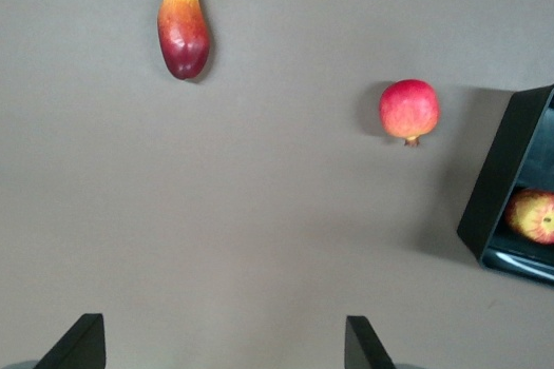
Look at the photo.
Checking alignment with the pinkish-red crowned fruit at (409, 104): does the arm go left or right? right
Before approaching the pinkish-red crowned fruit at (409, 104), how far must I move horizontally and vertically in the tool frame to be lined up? 21.0 cm right, then 12.9 cm up
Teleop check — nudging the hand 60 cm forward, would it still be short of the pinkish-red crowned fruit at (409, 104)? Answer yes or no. no
